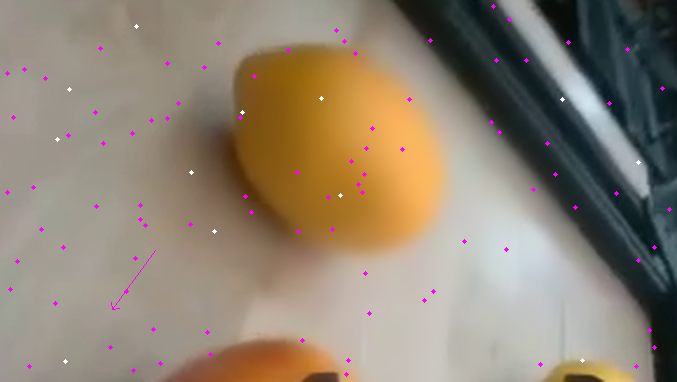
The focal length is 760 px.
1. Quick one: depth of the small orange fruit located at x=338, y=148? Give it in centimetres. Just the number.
23.2
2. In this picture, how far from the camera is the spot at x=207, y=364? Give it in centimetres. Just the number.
16.4
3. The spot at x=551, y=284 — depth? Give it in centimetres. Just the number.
41.3
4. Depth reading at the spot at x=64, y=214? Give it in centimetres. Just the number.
20.1
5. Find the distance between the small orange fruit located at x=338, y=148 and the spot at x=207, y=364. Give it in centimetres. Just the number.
8.9
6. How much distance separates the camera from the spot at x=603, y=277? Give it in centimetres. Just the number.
47.6
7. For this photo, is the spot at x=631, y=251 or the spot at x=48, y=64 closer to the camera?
spot at x=48, y=64
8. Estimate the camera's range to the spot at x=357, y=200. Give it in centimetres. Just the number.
23.8
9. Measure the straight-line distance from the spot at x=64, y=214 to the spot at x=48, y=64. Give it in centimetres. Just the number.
4.5
